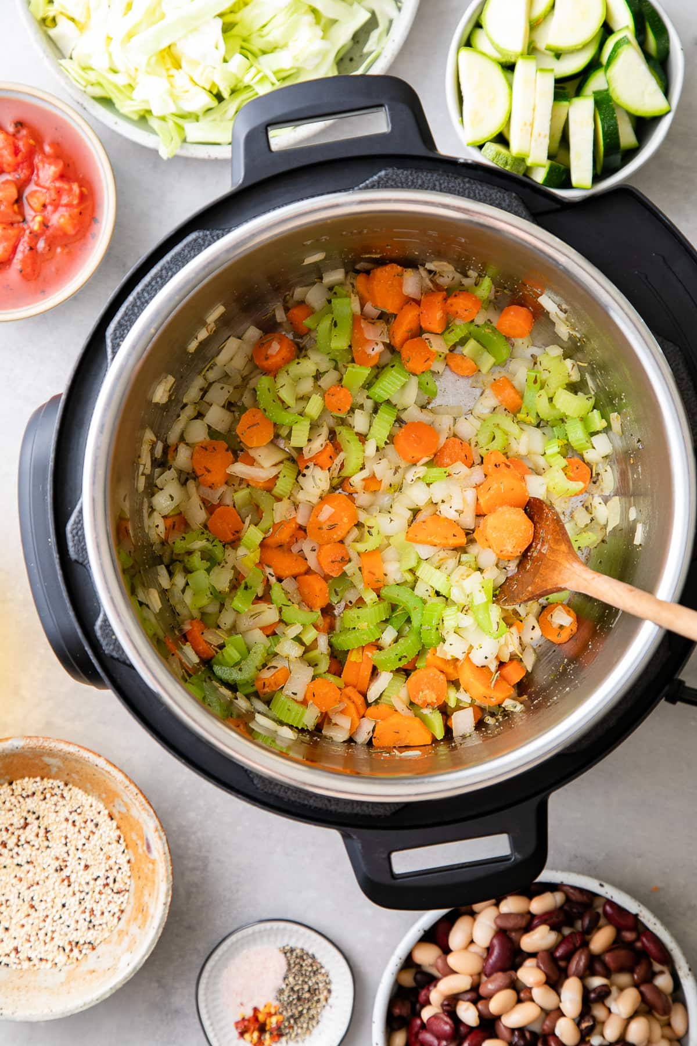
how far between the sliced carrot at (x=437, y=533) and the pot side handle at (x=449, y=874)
15.0 centimetres
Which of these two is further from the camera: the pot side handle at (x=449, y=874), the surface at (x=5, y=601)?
the surface at (x=5, y=601)
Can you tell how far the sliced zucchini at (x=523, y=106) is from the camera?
51.8 centimetres
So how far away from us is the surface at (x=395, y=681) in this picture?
53.9 centimetres
